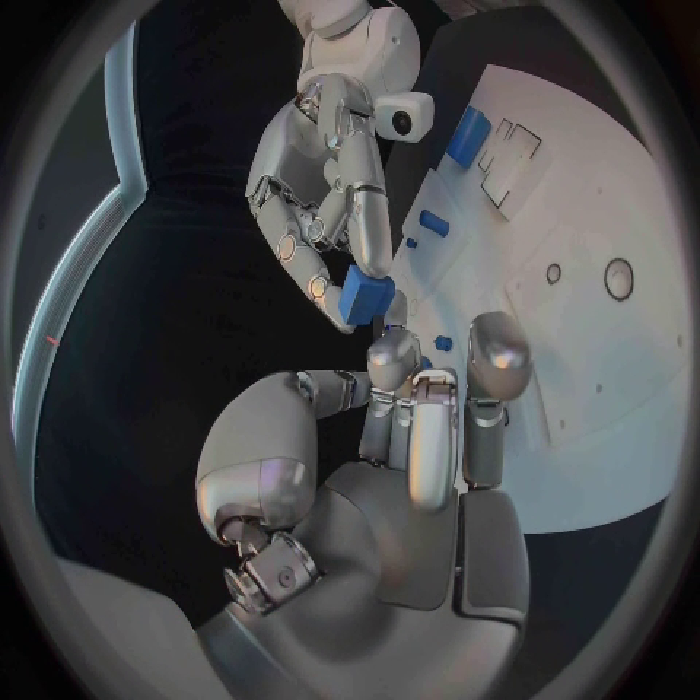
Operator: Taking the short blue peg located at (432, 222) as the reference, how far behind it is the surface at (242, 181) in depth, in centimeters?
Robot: About 73.1 cm.
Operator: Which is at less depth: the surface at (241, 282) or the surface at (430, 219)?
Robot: The surface at (430, 219).
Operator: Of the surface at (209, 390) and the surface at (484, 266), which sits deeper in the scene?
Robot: The surface at (209, 390).
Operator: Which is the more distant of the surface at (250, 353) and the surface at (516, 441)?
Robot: The surface at (250, 353).
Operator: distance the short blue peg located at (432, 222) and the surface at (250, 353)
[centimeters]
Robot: About 71.4 cm.
